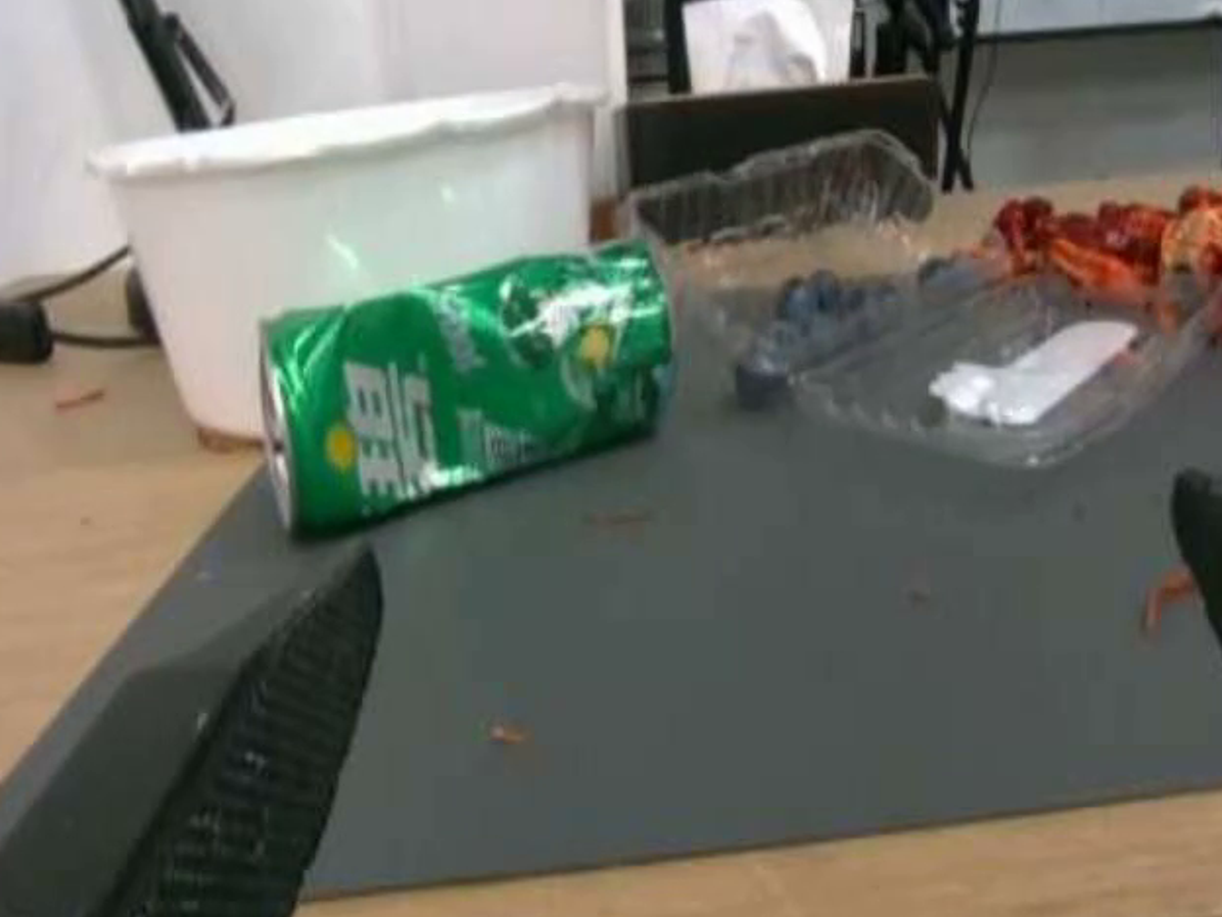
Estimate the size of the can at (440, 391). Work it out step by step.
Physical span ≈ 14.4 cm
Opposite edges: (265, 432), (671, 337)
Apparent span = √((671 − 265)² + (432 − 337)²) = 417 px
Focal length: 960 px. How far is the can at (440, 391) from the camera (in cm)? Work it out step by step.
Depth = focal length × physical span ÷ apparent span = 960 × 14.4 ÷ 417 = 33.2 cm
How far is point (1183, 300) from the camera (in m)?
0.440
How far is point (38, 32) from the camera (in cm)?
74.6
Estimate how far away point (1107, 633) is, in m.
0.243
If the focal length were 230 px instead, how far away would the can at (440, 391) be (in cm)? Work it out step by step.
Depth = focal length × physical span ÷ apparent span = 230 × 14.4 ÷ 417 = 7.9 cm
